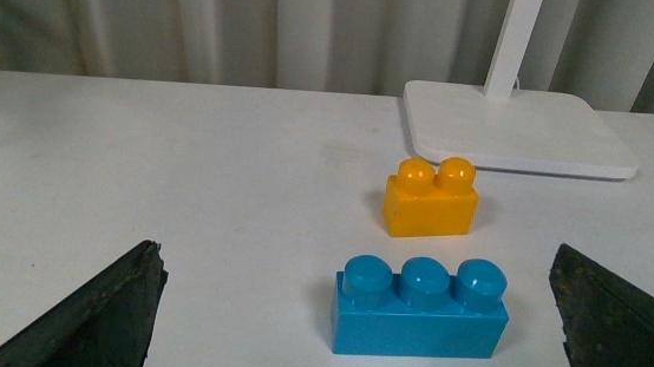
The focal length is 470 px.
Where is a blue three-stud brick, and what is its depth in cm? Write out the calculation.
Location: (417, 312)
Edges: (333, 303), (505, 309)
Span in the image = √((505 − 333)² + (309 − 303)²) = 172 px
Physical span ≈ 9.7 cm
Depth = focal length × physical span / span in the image = 470 × 9.7 / 172 = 26.5 cm
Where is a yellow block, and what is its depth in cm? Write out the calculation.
Location: (427, 203)
Edges: (385, 197), (477, 197)
Span in the image = 477 − 385 = 92 px
Physical span ≈ 6.9 cm
Depth = focal length × physical span / span in the image = 470 × 6.9 / 92 = 35.2 cm
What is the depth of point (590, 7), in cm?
60.5
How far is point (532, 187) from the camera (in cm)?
43.8
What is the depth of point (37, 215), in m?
0.377
